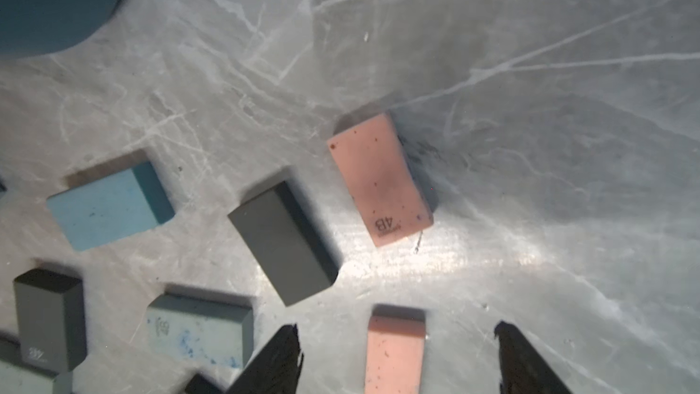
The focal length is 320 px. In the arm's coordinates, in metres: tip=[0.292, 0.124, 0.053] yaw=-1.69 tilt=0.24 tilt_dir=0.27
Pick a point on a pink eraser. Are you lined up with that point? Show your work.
Pink eraser: at (394, 369)
Where the gripper would land: (409, 262)
Gap right in the picture ≈ -0.006 m
Gap up in the picture ≈ -0.044 m
Picture right, in the arm's axes = (cos(yaw), sin(yaw)) = (cos(-1.69), sin(-1.69)) = (-0.119, -0.993)
Picture up, in the arm's axes = (-sin(yaw), cos(yaw)) = (0.993, -0.119)
Move = gap right × picture right + gap up × picture up = -0.006 × (-0.119, -0.993) + (-0.044) × (0.993, -0.119) = (-0.043, 0.011) m
Target = tip + move = (0.292, 0.124) + (-0.043, 0.011) = (0.249, 0.135) m
Length of the move = √((-0.043)² + 0.011²) = 0.044 m
Lined up (within 0.02 m)? 0.044 ≥ 0.02, so no
